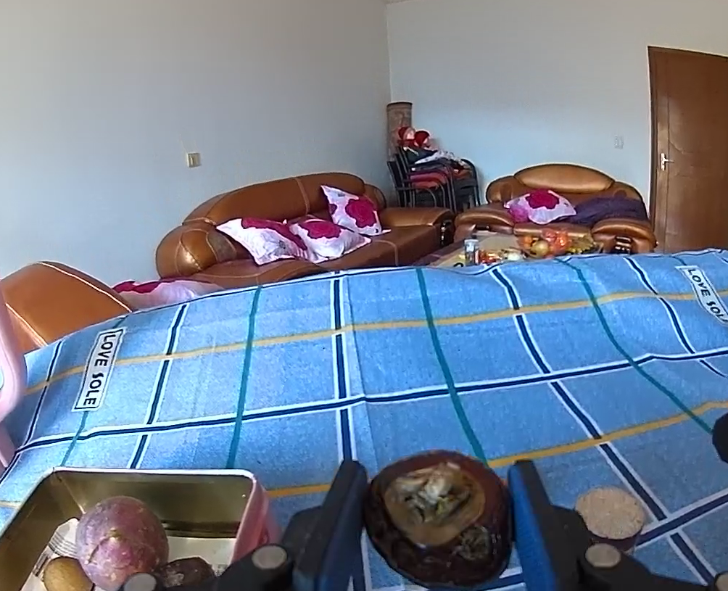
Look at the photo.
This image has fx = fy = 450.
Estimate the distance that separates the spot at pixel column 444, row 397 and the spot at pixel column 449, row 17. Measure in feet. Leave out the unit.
15.4
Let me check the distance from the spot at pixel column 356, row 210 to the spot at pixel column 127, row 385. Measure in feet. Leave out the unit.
9.3
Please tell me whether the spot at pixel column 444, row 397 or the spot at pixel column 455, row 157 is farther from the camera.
spot at pixel column 455, row 157
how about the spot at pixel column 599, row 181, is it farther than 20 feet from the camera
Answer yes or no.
no
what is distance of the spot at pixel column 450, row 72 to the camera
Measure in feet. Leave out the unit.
13.2
